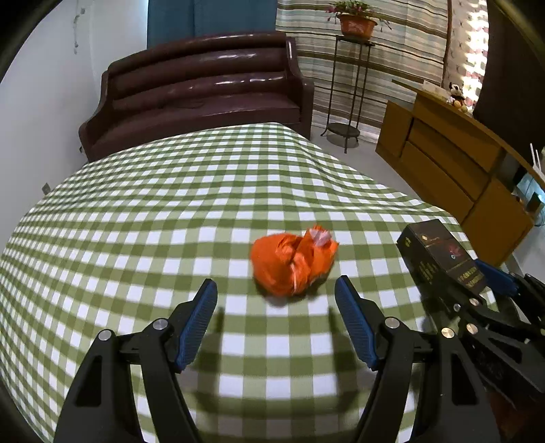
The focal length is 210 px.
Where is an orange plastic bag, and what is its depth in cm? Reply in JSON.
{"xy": [288, 262], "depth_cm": 12.0}
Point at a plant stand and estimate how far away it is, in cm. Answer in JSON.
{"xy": [343, 130], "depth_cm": 149.5}
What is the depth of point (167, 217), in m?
0.19
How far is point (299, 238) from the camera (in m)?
0.13
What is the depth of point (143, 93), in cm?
130.0
